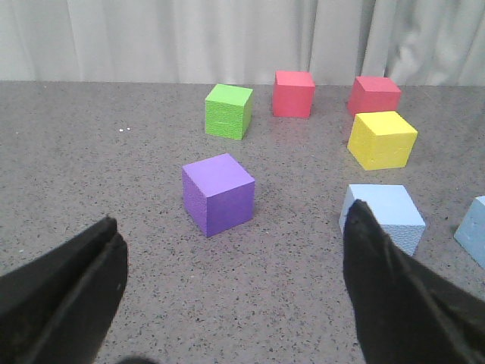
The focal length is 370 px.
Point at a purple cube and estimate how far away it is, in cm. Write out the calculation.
Position in the image: (217, 185)
Edge pixels: (209, 158), (229, 228)
Span in the image = sqrt((229 - 209)**2 + (228 - 158)**2) = 73 px
Real span ~ 8.2 cm
Distance = focal length * real span / span in the image = 370 * 8.2 / 73 = 41.6 cm
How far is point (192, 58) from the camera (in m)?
0.71
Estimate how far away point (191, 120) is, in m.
0.61
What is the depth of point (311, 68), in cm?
73.6
